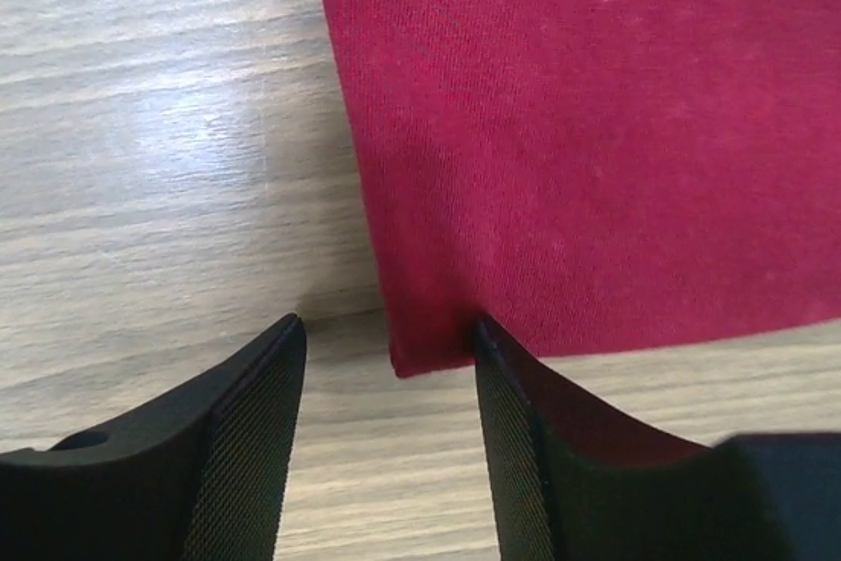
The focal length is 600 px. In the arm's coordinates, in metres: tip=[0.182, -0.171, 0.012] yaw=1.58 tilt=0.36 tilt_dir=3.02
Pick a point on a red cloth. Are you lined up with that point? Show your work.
Red cloth: pixel (617, 87)
Going straight down, the gripper lands at: (385, 329)
Gap right in the picture ≈ 0.048 m
Gap up in the picture ≈ 0.061 m
Picture right, in the arm's axes = (cos(yaw), sin(yaw)) = (cos(1.58), sin(1.58)) = (-0.009, 1.000)
Picture up, in the arm's axes = (-sin(yaw), cos(yaw)) = (-1.000, -0.009)
Move = gap right × picture right + gap up × picture up = 0.048 × (-0.009, 1.000) + 0.061 × (-1.000, -0.009) = (-0.061, 0.047) m
Target = tip + move = (0.182, -0.171) + (-0.061, 0.047) = (0.121, -0.124) m
Length of the move = √((-0.061)² + 0.047²) = 0.077 m
Lined up (within 0.02 m)? 0.077 ≥ 0.02, so no
